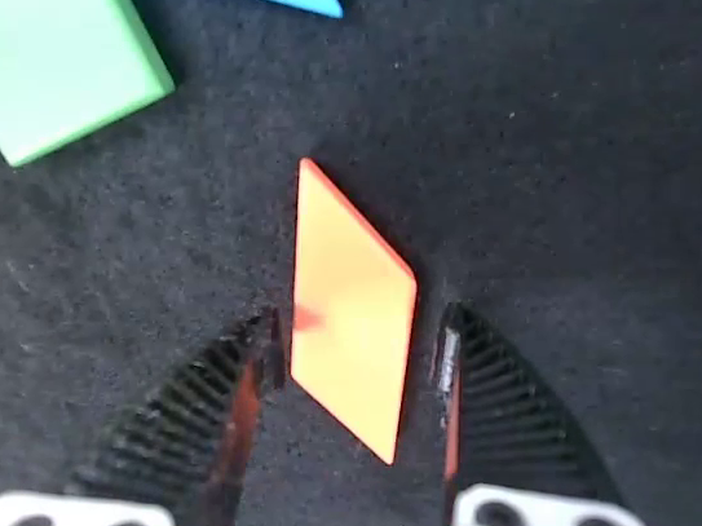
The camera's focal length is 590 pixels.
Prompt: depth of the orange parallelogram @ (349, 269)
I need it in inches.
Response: Maybe 4.9 in.

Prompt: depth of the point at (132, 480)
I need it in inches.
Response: Maybe 3.3 in.

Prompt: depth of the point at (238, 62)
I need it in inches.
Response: Maybe 4.4 in.

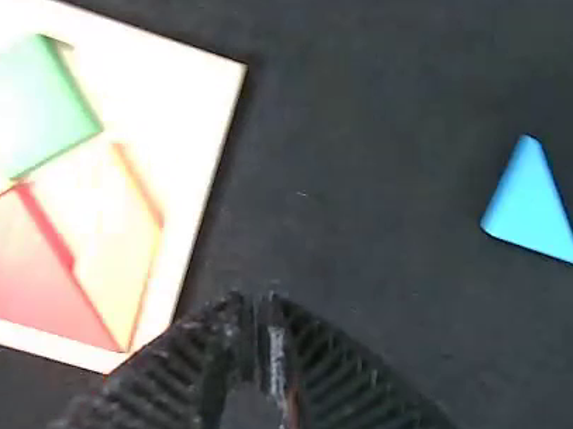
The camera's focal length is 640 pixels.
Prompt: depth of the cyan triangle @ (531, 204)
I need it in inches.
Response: Maybe 8.3 in.

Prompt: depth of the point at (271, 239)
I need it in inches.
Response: Maybe 8.9 in.

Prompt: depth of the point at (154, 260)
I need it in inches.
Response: Maybe 8.8 in.

